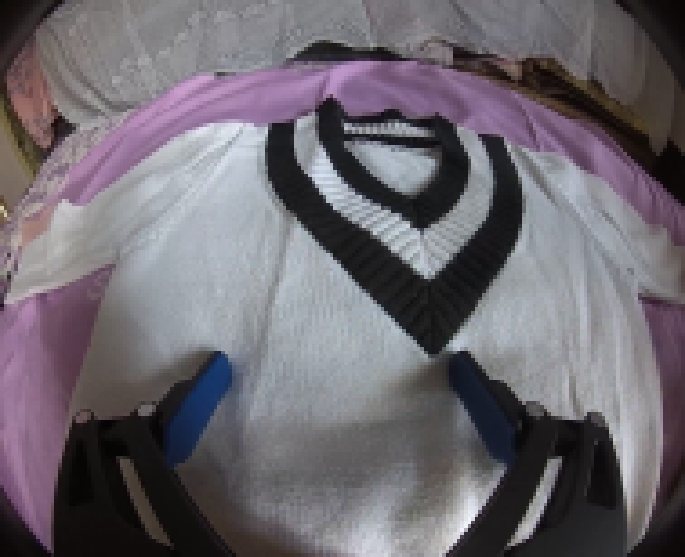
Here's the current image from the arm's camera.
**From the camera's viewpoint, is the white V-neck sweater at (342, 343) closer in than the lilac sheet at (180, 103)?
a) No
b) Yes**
b

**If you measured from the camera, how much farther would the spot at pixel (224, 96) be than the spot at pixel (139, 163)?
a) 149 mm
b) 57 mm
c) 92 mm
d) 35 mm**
b

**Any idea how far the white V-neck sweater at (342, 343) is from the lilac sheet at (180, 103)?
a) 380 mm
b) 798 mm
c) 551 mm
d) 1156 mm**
a

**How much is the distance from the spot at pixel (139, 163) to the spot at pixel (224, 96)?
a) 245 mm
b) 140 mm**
b

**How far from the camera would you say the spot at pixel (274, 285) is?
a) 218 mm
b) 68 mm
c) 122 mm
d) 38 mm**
c

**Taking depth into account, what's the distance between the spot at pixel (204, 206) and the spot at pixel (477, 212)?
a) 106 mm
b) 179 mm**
b

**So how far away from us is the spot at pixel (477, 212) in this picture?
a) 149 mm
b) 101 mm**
a

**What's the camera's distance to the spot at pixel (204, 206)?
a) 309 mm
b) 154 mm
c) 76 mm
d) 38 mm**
b

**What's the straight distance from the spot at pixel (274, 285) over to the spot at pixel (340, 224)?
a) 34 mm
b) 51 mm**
b

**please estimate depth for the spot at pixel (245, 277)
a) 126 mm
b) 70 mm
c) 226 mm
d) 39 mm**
a

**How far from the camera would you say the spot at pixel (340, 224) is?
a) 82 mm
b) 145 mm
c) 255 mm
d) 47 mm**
b

